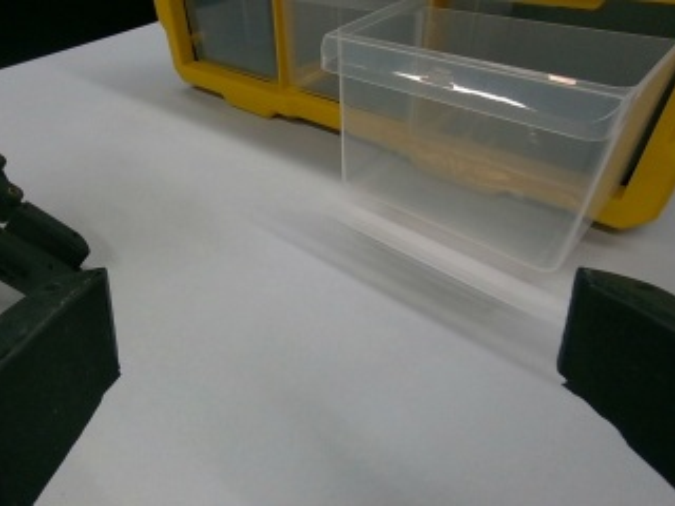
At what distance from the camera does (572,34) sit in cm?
21.2

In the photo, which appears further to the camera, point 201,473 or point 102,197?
point 102,197

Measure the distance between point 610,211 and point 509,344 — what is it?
0.096 metres

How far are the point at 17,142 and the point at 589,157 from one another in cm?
40.2

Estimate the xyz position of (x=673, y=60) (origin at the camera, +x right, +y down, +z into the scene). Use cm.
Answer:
(12.6, -7.3, 18.5)

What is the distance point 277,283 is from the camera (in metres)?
0.227

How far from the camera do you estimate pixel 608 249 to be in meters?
0.244

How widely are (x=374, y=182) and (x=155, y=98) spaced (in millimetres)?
283

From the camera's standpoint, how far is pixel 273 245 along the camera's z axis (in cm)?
25.0

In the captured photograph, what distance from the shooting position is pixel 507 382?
0.605 feet

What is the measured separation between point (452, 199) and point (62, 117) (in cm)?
35.9

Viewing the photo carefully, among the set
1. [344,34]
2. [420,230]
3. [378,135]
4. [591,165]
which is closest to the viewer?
[591,165]

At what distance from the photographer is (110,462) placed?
0.158 metres

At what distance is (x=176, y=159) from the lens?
0.326m

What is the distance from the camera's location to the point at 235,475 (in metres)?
0.155

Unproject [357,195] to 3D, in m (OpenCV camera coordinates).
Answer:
(0.012, -0.036, 0.285)

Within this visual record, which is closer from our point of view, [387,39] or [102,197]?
[387,39]

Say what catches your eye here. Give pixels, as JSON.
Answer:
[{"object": "clear plastic drawer", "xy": [481, 159]}]
